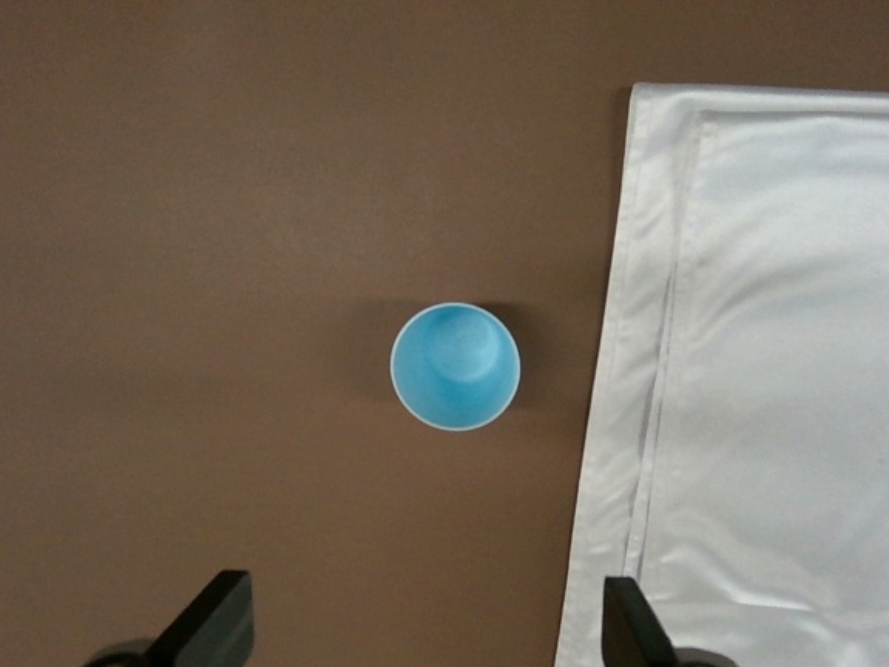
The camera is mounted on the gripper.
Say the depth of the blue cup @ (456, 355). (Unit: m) 0.431 m.
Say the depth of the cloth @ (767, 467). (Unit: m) 0.434 m.
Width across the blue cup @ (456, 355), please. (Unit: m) Probably around 0.085 m.
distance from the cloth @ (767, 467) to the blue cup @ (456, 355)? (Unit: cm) The distance is about 24.1 cm.
